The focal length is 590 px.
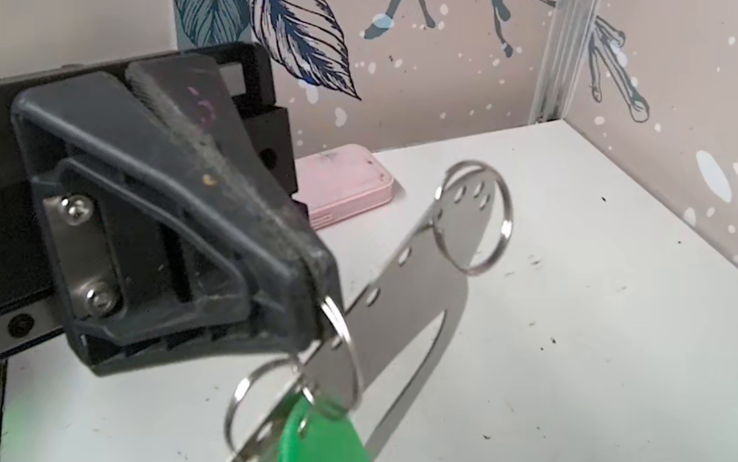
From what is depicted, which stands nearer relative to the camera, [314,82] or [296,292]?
[296,292]

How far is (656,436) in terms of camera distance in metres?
0.488

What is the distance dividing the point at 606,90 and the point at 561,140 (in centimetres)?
9.7

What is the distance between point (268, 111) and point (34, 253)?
0.240 ft

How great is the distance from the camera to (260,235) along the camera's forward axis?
0.345 ft

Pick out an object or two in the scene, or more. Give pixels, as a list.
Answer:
- keyring (507, 225)

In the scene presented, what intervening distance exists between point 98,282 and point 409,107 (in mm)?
723

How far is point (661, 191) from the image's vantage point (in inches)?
30.16

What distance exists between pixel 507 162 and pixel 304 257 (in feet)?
2.288

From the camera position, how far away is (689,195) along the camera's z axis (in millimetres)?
729

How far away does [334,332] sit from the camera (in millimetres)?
108

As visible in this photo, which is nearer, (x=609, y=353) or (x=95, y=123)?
(x=95, y=123)

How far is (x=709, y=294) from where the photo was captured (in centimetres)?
61.1

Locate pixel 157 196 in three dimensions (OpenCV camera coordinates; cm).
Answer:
(-4.1, -0.7, 11.8)

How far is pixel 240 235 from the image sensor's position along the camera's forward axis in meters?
0.105

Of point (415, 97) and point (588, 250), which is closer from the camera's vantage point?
point (588, 250)

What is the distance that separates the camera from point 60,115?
0.123m

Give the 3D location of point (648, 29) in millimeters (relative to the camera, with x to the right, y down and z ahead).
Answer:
(365, -247, 732)
